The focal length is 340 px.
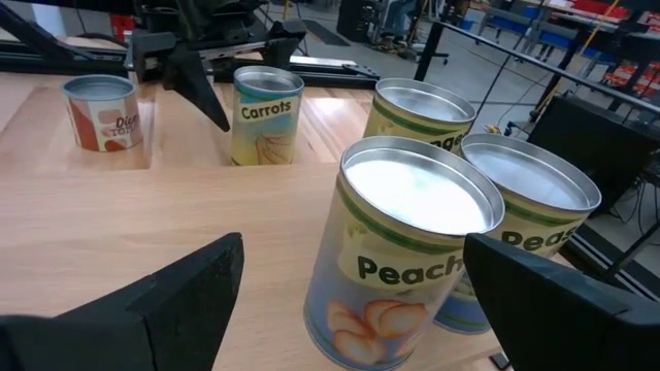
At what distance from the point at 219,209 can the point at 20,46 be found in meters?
0.453

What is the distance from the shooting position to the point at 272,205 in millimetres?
261

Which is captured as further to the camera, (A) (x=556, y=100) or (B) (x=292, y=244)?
(A) (x=556, y=100)

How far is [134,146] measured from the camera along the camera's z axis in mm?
360

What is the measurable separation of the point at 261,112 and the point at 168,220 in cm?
13.4

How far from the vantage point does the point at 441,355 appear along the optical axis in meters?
0.181

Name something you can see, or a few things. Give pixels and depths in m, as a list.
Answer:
- table (213, 196): 0.257 m

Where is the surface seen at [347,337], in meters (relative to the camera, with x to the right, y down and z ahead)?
(0.008, 0.065, 0.145)

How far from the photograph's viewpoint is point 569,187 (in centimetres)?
16.2

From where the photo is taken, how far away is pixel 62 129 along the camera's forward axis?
14.20 inches

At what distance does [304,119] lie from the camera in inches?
19.64

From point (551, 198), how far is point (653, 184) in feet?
8.732

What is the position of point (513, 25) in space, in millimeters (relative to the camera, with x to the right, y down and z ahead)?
(2696, -2376, 4835)

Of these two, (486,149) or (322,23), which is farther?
(322,23)

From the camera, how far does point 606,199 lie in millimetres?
1876

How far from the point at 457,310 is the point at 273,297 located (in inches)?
4.10

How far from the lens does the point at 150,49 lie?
0.286 meters

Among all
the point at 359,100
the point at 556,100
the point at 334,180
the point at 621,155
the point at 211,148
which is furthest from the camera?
the point at 556,100
